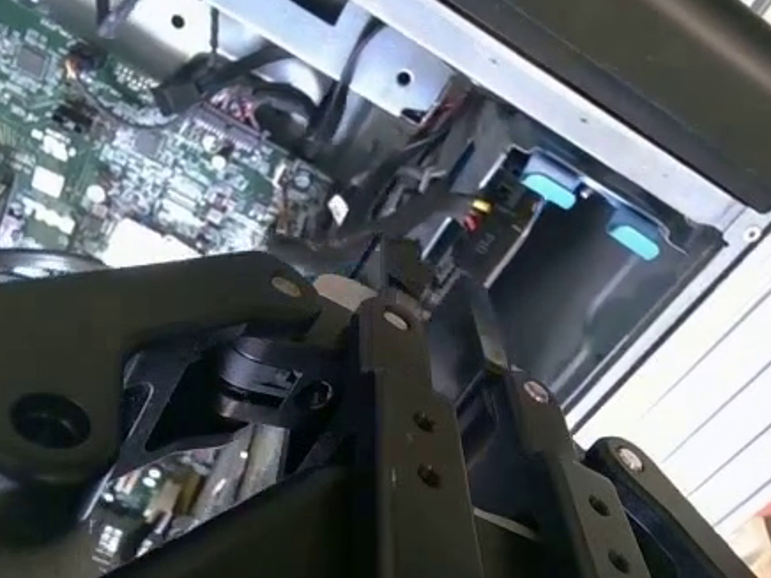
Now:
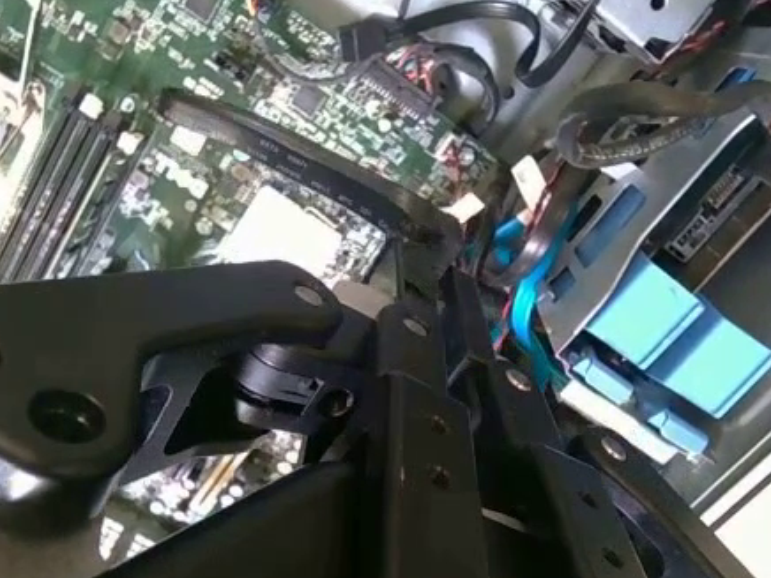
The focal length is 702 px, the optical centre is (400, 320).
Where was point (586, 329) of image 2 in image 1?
hidden
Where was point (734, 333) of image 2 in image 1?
hidden
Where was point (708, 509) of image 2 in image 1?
hidden
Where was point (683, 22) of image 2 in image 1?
[430, 93]
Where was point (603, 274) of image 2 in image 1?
hidden
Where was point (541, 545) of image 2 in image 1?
on the gripper
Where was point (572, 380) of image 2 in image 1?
hidden
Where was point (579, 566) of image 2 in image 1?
on the gripper
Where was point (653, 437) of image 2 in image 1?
hidden
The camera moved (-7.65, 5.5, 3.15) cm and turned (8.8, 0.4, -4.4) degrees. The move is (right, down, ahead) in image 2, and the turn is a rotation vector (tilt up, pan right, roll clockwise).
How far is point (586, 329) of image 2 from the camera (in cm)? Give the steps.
Match in image 1: hidden, so can't triangulate
Depth by eye ≈ 20.6 cm
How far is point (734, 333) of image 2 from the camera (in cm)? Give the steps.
Match in image 1: hidden, so can't triangulate
Depth by eye ≈ 20.2 cm
